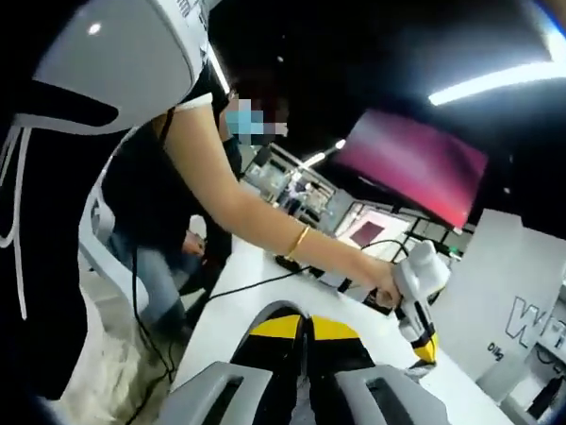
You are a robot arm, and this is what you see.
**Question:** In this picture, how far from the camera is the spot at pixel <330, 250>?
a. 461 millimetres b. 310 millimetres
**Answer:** b

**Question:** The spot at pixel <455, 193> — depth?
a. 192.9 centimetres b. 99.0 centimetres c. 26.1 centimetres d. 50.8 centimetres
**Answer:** d

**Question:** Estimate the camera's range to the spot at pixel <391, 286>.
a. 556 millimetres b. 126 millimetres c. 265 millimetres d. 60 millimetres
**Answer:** c

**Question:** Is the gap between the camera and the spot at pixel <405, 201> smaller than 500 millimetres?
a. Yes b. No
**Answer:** b

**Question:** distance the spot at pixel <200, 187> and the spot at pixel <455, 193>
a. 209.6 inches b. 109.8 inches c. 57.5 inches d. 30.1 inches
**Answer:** d

